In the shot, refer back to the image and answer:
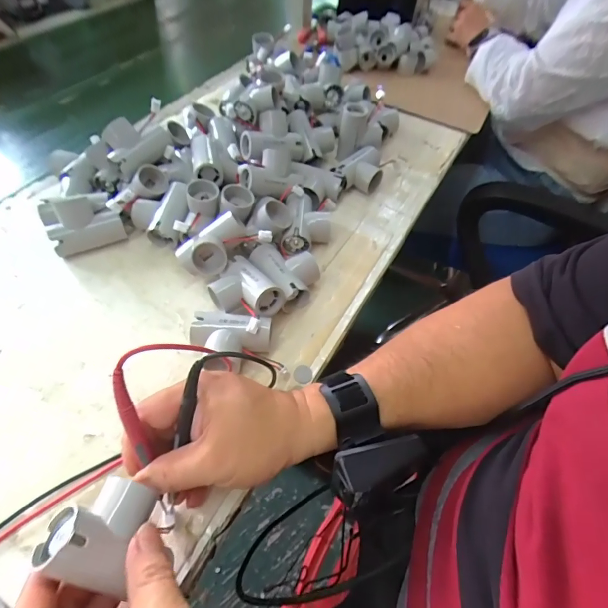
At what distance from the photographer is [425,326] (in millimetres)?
326

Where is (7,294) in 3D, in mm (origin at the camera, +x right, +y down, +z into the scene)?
(-308, -10, 408)

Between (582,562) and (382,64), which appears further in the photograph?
(382,64)

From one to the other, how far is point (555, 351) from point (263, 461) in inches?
9.00

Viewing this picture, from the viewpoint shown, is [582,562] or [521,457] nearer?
[582,562]

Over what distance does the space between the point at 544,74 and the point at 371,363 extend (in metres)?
0.567

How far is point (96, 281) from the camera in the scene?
42.5cm

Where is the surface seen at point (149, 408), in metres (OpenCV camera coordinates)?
(-0.103, 0.069, 0.262)

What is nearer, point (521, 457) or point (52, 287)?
point (521, 457)

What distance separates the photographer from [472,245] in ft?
2.759

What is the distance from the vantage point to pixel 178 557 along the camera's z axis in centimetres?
28.3

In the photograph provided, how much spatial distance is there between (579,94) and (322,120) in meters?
0.392

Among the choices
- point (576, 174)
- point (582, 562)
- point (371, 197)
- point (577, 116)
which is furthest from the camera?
point (576, 174)

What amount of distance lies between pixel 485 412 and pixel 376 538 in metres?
0.152

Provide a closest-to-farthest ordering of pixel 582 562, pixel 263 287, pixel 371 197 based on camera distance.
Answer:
pixel 582 562, pixel 263 287, pixel 371 197

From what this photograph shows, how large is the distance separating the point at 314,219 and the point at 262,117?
16.1cm

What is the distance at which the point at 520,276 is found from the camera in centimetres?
34.1

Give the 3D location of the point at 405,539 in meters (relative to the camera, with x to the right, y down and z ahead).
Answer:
(0.090, 0.207, 0.347)

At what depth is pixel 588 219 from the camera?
695 millimetres

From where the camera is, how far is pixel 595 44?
0.546 metres

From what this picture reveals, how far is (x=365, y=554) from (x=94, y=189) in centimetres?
50.1

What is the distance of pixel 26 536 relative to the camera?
28.1cm

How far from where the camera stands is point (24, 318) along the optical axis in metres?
0.393
